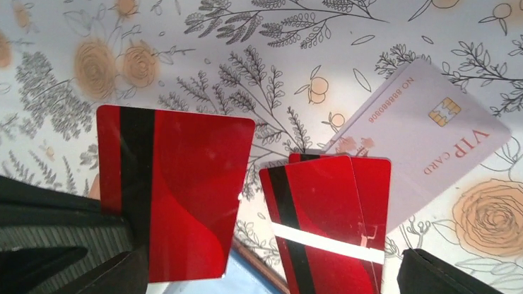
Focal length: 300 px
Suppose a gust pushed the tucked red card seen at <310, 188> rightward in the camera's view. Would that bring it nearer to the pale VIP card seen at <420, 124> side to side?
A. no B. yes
B. yes
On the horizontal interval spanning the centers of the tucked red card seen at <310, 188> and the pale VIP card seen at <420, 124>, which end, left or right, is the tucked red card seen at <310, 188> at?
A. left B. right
A. left
